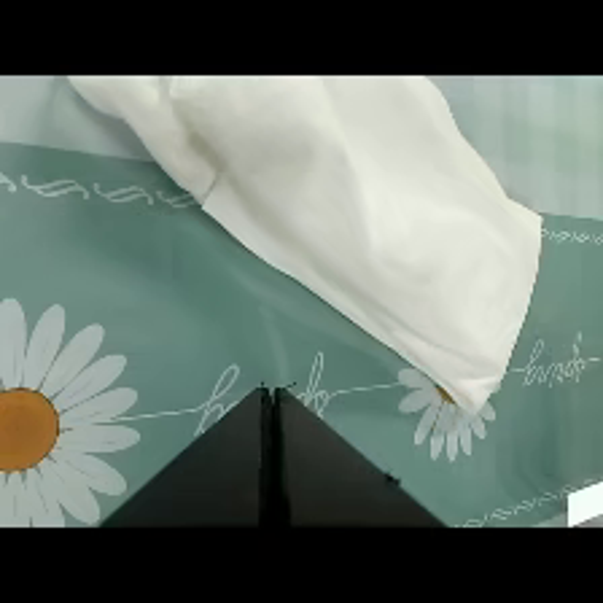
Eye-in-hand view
Estimate the camera's range to point (343, 402). -> roughly 41.8cm
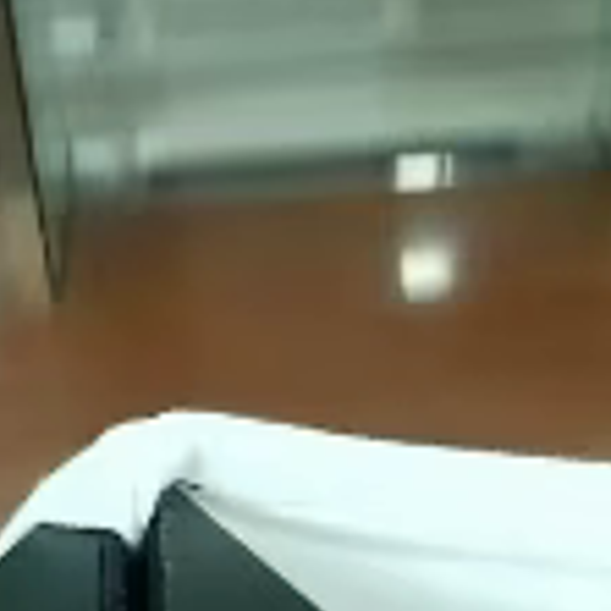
Estimate the camera's range to point (250, 134). -> roughly 115.7cm
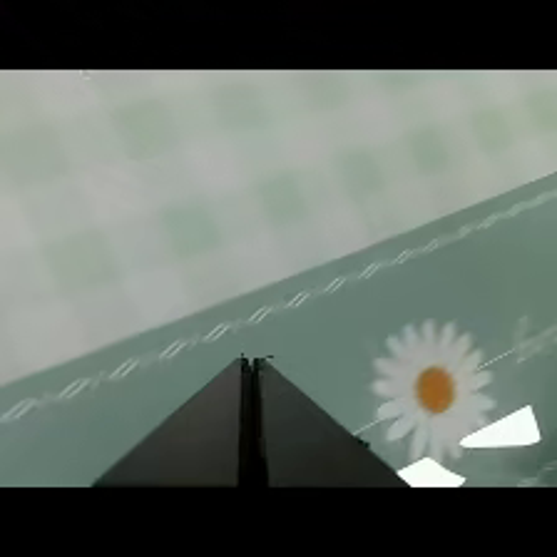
Estimate the camera's range to point (448, 252). -> roughly 50.1cm
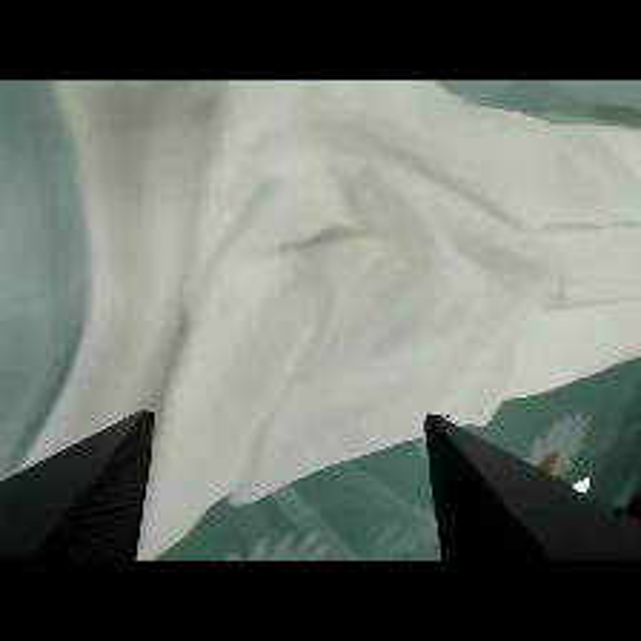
Estimate the camera's range to point (585, 167). -> roughly 36.7cm
